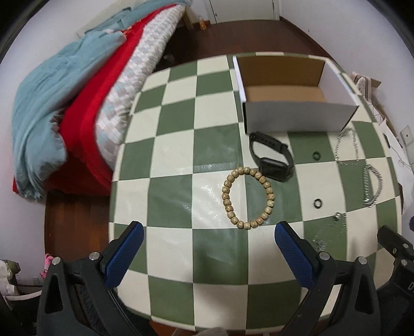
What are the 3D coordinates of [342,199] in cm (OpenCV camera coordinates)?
(19.8, 3.5, 17.1)

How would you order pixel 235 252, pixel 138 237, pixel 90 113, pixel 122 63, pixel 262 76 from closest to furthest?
pixel 138 237 → pixel 235 252 → pixel 262 76 → pixel 90 113 → pixel 122 63

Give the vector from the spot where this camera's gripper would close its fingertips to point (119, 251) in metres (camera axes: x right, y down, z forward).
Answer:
(-0.051, 0.008, -0.058)

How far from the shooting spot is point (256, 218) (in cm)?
19.8

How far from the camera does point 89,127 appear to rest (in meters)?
0.302

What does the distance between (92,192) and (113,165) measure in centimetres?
33.5

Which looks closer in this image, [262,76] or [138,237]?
[138,237]

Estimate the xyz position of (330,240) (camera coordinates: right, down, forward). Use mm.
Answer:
(170, 90, 159)

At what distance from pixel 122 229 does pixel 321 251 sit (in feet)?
1.035

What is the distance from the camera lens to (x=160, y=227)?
0.733 ft

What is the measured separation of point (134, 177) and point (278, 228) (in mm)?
246

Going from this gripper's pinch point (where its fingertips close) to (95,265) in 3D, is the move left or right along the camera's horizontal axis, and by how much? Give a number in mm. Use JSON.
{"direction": "left", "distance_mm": 58}

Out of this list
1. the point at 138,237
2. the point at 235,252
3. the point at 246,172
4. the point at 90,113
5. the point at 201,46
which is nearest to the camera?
the point at 138,237

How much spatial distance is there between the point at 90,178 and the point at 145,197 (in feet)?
1.174

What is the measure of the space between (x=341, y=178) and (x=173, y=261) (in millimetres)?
282

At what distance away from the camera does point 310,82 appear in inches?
9.13

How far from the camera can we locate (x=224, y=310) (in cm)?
16.3

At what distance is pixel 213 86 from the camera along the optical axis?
291 millimetres

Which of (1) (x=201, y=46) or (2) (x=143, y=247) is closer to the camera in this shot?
(2) (x=143, y=247)

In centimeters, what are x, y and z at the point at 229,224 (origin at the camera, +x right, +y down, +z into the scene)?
(2.8, 6.4, 20.4)

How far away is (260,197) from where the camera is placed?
20.5cm

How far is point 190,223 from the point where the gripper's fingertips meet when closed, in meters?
0.094

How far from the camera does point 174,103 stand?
0.986 feet

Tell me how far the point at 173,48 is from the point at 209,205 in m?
1.803

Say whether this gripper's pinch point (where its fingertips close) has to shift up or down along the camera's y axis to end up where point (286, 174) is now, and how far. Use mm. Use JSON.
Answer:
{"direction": "up", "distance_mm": 36}

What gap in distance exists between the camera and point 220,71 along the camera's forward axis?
1.002ft
